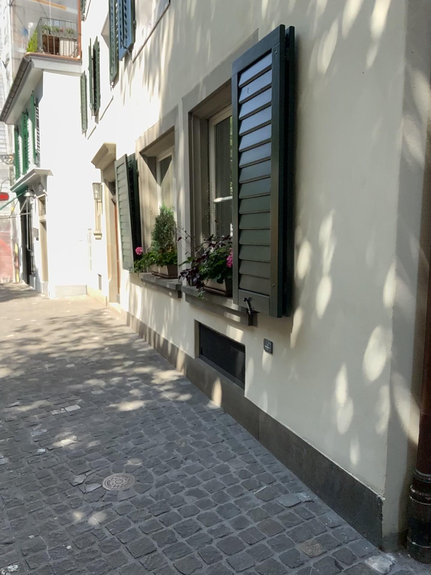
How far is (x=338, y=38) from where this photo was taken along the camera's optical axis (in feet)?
7.18

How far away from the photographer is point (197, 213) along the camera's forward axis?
438 centimetres

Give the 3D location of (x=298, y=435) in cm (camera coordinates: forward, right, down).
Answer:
(270, 46, 84)

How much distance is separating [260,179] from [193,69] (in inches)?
69.0

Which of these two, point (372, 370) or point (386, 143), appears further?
point (372, 370)

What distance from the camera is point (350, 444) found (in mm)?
2242

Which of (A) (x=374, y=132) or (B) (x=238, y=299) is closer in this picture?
(A) (x=374, y=132)

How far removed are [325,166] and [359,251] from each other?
0.49 m

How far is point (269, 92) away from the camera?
267cm

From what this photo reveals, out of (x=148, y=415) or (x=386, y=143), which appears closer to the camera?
(x=386, y=143)

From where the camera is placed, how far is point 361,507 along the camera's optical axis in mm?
2172

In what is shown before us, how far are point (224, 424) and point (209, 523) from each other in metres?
1.17

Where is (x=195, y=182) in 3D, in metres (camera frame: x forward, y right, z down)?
(4.33, -0.19, -0.94)

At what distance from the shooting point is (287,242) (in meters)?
2.68

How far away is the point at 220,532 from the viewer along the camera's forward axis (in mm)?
2225

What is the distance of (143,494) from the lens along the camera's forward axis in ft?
8.46

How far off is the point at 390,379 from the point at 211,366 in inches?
89.3

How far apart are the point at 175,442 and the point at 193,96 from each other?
109 inches

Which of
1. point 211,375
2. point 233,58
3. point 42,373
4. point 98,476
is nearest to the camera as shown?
point 98,476

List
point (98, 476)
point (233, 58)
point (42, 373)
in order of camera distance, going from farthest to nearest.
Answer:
point (42, 373) → point (233, 58) → point (98, 476)

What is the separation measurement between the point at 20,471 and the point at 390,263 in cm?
244

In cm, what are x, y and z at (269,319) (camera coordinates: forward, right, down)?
(290, 32, 20)

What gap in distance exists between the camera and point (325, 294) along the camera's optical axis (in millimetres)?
2389
